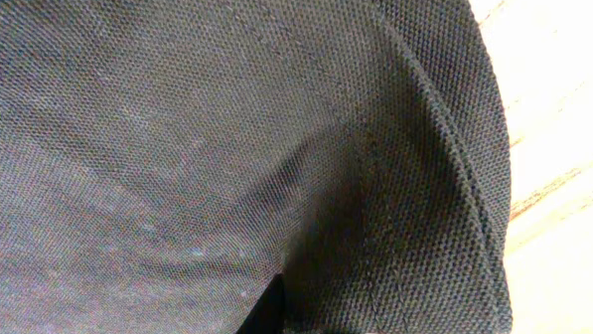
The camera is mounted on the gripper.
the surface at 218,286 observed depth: 10.7 centimetres
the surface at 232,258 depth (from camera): 10.0 centimetres
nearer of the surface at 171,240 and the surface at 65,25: the surface at 65,25
